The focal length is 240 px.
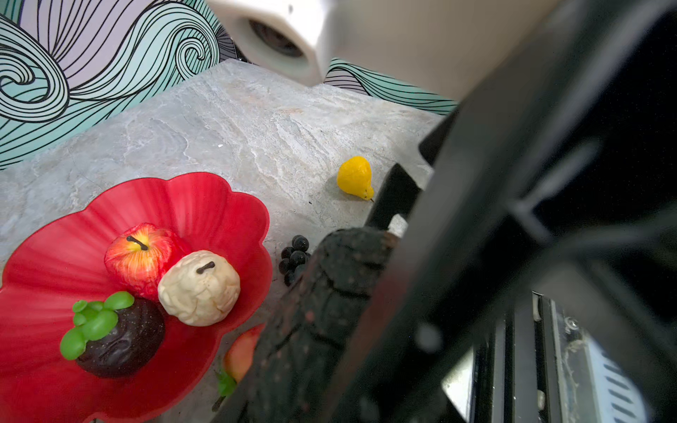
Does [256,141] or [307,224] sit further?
[256,141]

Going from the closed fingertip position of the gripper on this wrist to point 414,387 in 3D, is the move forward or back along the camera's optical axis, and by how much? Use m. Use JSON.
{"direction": "back", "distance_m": 0.054}

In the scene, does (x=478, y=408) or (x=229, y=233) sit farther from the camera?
(x=229, y=233)

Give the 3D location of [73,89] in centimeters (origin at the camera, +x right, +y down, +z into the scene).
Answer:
(-47.9, -22.2, 43.8)

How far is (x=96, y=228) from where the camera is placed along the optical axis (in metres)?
0.28

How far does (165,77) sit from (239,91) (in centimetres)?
18.2

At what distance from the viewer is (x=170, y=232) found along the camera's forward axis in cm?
24.6

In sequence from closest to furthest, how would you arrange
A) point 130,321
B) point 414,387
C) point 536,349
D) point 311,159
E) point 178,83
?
point 414,387 < point 130,321 < point 536,349 < point 311,159 < point 178,83

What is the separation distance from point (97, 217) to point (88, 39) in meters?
0.39

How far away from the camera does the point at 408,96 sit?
59.8 centimetres

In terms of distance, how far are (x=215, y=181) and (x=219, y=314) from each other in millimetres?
164

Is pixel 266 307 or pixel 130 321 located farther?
pixel 266 307

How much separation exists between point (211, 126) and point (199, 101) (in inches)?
4.18

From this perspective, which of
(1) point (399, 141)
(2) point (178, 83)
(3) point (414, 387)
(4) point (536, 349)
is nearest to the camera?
(3) point (414, 387)

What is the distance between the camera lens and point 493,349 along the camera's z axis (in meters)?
0.25

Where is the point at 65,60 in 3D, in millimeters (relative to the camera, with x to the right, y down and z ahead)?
(-473, -261, 418)

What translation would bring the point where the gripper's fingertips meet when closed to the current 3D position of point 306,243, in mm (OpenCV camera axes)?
(-31, -22, 189)

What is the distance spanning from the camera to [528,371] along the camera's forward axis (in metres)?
0.23

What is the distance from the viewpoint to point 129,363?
19.4 cm

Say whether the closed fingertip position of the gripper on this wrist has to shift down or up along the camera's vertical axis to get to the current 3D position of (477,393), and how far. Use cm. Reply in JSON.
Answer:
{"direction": "down", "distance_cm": 10.6}

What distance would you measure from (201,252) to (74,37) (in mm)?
509

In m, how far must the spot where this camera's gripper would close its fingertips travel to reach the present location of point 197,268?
0.15

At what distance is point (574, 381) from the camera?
0.23 meters

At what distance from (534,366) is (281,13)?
335 mm

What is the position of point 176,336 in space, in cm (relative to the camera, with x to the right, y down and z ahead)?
(-15.7, 11.1, 23.7)

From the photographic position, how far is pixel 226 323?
0.691 feet

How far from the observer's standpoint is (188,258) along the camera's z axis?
21.9 cm
